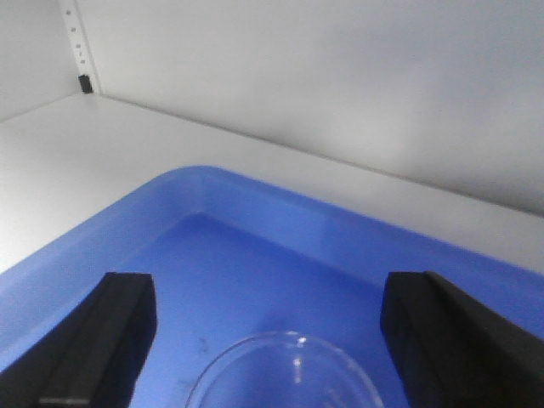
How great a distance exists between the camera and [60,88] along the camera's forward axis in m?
0.534

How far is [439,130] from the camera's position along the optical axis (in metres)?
0.323

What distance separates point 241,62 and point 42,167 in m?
0.212

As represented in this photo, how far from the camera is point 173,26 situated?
42.2 centimetres

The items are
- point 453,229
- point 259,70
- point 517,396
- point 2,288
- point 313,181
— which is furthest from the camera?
point 259,70

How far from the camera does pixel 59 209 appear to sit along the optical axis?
1.109 feet

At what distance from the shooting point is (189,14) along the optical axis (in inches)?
15.91

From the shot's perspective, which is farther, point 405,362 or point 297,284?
point 297,284

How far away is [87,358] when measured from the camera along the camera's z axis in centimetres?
7.5

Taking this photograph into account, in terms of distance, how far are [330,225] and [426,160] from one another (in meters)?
0.128

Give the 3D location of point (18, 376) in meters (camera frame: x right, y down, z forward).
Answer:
(-0.042, 0.031, 0.069)

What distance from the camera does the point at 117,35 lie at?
47.7cm

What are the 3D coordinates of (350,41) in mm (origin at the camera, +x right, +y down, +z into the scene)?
(61, -116, 328)

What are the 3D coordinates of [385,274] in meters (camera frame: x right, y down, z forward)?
(0.068, 0.051, 0.251)

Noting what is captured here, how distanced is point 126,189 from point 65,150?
0.116m

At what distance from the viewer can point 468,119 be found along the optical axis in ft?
1.009

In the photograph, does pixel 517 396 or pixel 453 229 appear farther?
pixel 453 229

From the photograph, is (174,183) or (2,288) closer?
(2,288)

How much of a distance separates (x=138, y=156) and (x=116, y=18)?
0.174 meters

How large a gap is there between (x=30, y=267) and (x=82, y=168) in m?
0.169

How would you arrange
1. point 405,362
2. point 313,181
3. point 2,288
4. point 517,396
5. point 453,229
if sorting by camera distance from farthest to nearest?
1. point 313,181
2. point 453,229
3. point 2,288
4. point 405,362
5. point 517,396

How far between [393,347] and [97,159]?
36.8 cm

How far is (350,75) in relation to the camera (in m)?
0.342
